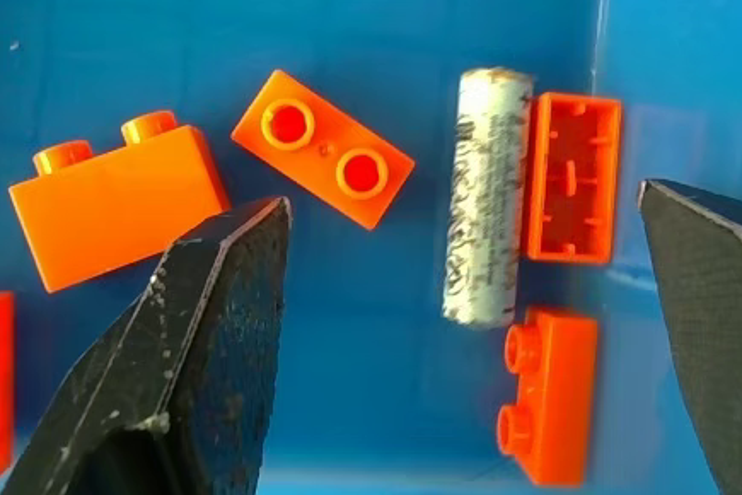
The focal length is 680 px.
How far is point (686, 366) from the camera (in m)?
0.091
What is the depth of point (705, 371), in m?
0.085
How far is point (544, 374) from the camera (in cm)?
12.5
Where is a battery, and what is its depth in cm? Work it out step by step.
Position in the image: (495, 94)
Endpoints: (477, 326), (496, 69)
Size in pixels = sqrt((496 - 477)^2 + (326 - 69)^2) = 258 px
Real size ≈ 4.8 cm
Distance from the camera = focal length * real size / size in pixels = 680 * 4.8 / 258 = 12.7 cm
